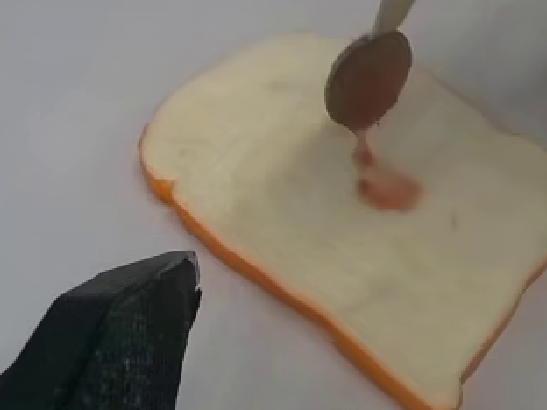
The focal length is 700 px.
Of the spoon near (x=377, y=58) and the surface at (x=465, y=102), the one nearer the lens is the spoon near (x=377, y=58).
